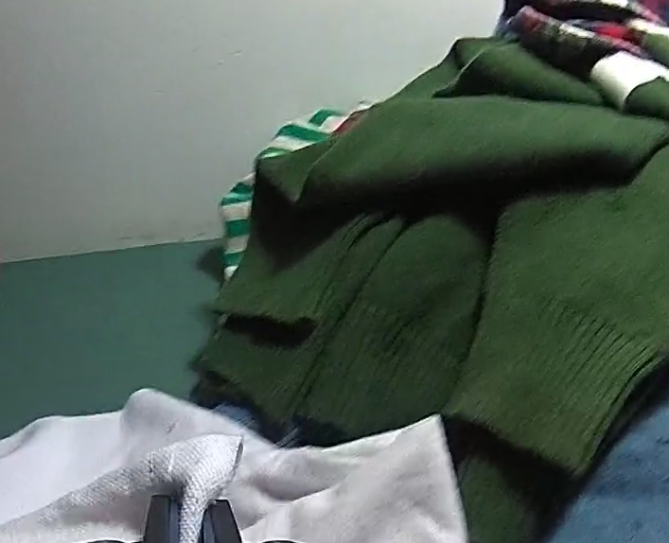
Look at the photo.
<question>Which of the surface at (132, 238) and the surface at (574, 476) is the camera farther from?
A. the surface at (574, 476)
B. the surface at (132, 238)</question>
<answer>B.</answer>
<question>Please report the distance between the lens and the surface at (97, 328).
A. 0.52m
B. 0.75m
C. 0.26m
D. 0.37m</question>
<answer>D.</answer>
<question>How far apart, point to point, are the surface at (97, 328) and the surface at (574, 476)?
A. 0.27m
B. 0.19m</question>
<answer>A.</answer>
<question>Report the point-to-point distance between the surface at (75, 248) and the surface at (448, 404).
A. 0.54m
B. 0.31m
C. 0.17m</question>
<answer>B.</answer>
<question>Estimate the distance from the camera to the surface at (448, 404).
A. 0.24m
B. 0.16m
C. 0.36m</question>
<answer>A.</answer>
<question>Guess how far the surface at (75, 248) is from the lens.
A. 0.45m
B. 0.32m</question>
<answer>A.</answer>
<question>So how far away from us is the surface at (11, 152) in this picture?
A. 0.42m
B. 1.01m
C. 1.56m
D. 0.65m</question>
<answer>A.</answer>
